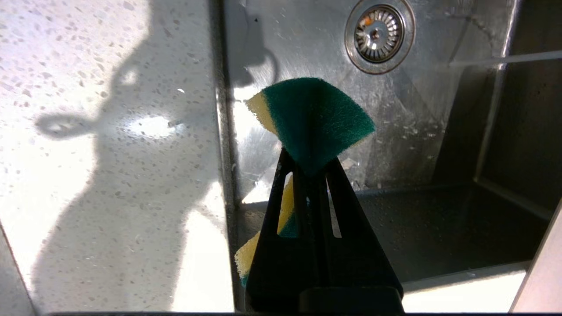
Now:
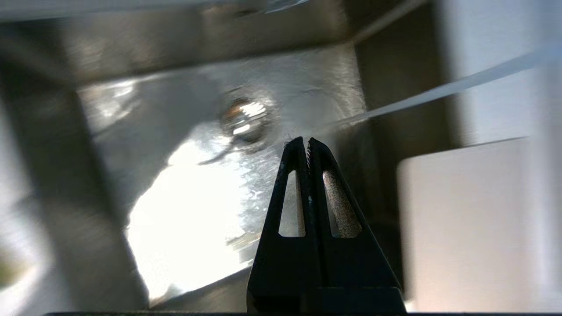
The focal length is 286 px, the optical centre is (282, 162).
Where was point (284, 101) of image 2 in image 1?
[425, 22]
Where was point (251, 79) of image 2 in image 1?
out of view
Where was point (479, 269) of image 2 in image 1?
out of view
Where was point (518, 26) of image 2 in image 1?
out of view
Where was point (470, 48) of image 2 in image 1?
out of view
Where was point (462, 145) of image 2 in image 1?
out of view
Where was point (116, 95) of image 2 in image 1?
out of view
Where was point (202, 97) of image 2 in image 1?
out of view
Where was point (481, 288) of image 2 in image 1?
out of view
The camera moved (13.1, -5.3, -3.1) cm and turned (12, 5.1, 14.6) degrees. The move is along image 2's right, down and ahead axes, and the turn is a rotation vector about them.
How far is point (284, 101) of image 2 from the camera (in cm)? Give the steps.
Same point in image 1: (425, 22)
Lens distortion: small
Corrected for the turn = (425, 22) rotated by (-12, -5.1, -14.6) degrees = (357, 69)
Parallax in x = 357 - 284 = 73 px
Pixels from centre = 357 - 282 = 75 px
Depth = (focal length · move right - pixels from centre · move ahead) / parallax = (286 · 13.1 - 75 · (-3.1)) / 73 = (3746.6 - (-232.5)) / 73 = 3979.1 / 73 = 54.5 cm
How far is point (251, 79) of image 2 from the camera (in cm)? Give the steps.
Same point in image 1: out of view, so can't triangulate
Depth by eye ≈ 52.6 cm
